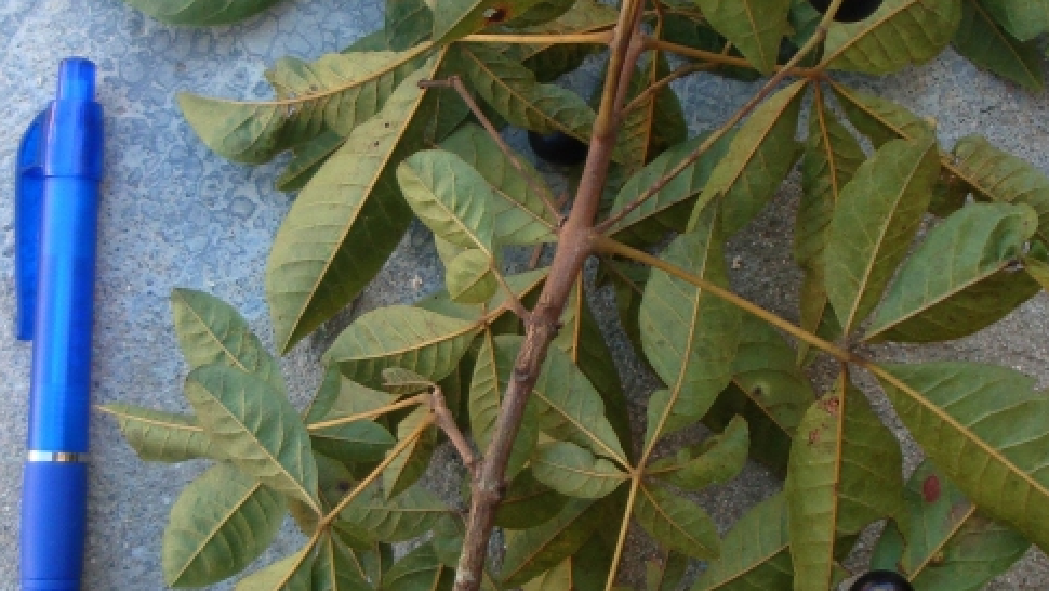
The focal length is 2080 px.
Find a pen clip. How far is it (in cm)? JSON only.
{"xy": [29, 221], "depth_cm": 42.0}
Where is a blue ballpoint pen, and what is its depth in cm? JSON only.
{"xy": [55, 395], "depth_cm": 41.1}
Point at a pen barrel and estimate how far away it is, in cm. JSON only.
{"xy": [50, 570], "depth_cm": 40.6}
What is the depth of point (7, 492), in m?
0.417
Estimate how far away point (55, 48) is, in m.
0.429
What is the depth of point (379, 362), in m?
0.365
